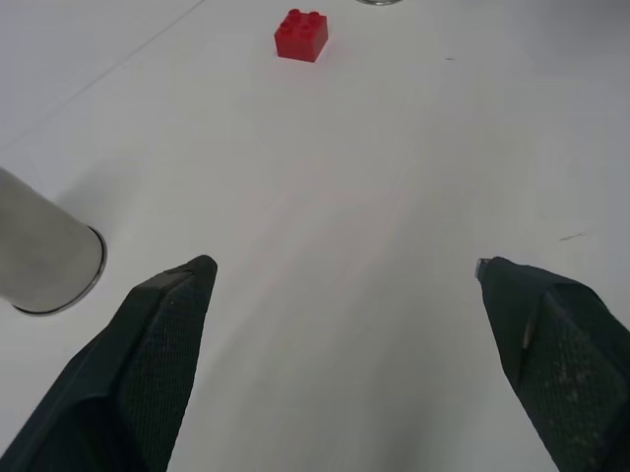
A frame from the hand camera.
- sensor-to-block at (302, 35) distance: 27.7 cm
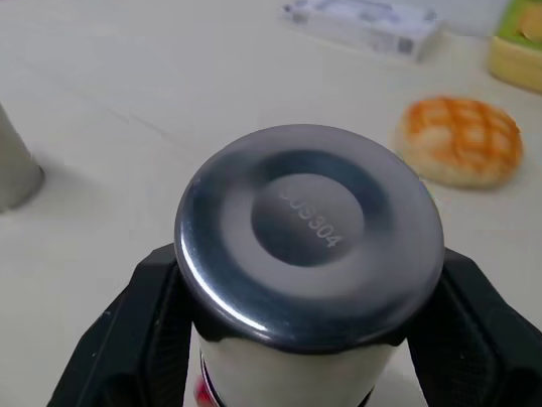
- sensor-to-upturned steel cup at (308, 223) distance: 7.2 cm
